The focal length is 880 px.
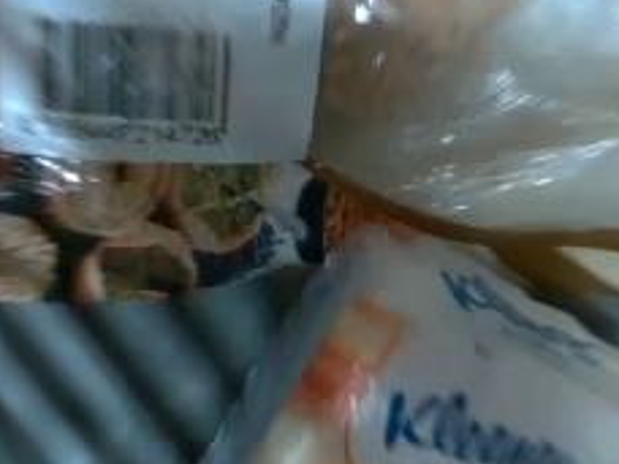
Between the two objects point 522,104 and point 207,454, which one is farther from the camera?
point 207,454

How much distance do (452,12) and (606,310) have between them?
5.8 cm

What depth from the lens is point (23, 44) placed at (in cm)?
10.4

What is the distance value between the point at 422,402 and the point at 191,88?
0.049 m

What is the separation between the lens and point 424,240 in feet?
0.397

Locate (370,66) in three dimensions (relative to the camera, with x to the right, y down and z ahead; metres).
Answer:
(0.008, -0.021, 0.110)

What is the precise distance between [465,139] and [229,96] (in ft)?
0.103

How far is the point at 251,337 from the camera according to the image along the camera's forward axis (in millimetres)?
145

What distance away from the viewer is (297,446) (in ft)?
0.372

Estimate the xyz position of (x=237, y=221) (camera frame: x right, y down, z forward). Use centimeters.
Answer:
(-0.9, -0.1, 11.6)

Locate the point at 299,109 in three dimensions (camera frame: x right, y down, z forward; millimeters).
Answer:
(-1, -15, 111)

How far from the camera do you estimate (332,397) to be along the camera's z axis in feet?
0.368

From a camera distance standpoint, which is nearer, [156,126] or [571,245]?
[156,126]

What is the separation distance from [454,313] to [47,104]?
0.057m

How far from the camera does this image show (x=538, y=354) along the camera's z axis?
0.116 m

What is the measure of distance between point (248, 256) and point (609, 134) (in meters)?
0.051

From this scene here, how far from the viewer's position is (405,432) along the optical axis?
11.3 cm

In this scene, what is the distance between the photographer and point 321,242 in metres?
0.119

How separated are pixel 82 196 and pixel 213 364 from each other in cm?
4.5

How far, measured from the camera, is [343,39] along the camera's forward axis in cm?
10.8
